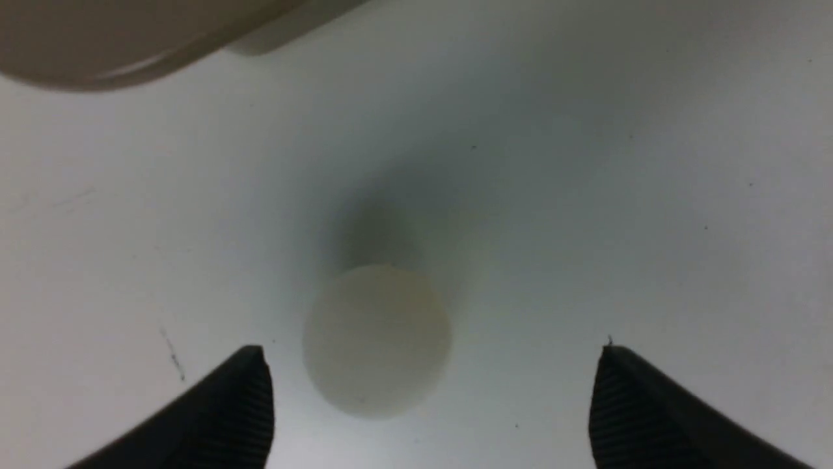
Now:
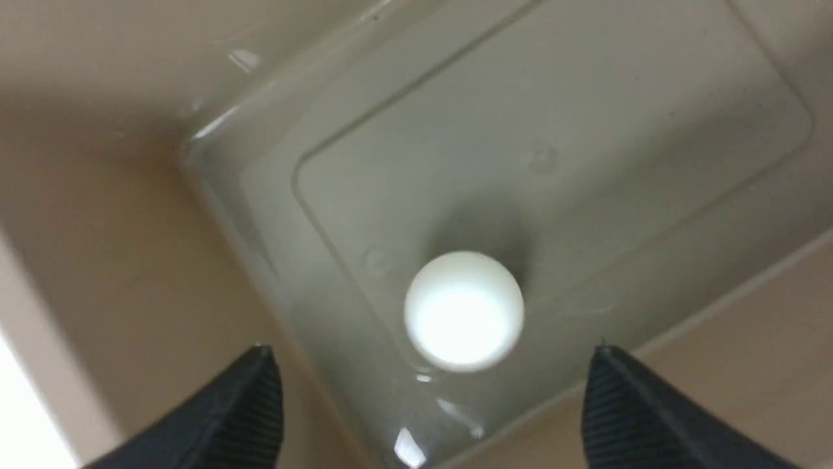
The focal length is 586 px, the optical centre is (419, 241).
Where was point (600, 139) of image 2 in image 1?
out of view
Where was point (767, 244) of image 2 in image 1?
out of view
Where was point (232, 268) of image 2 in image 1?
out of view
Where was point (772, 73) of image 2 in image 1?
out of view
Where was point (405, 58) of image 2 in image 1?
out of view
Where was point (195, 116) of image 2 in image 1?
out of view
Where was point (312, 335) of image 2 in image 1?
out of view
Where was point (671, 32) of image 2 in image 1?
out of view
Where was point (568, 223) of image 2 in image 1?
out of view
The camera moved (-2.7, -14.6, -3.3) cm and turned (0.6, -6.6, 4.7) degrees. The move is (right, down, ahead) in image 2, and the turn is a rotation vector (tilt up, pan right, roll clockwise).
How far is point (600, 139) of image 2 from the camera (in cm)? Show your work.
Match in image 1: out of view, so can't triangulate
Depth by eye: about 22.2 cm
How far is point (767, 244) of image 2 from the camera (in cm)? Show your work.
Match in image 1: out of view, so can't triangulate
Depth by eye: about 21.5 cm
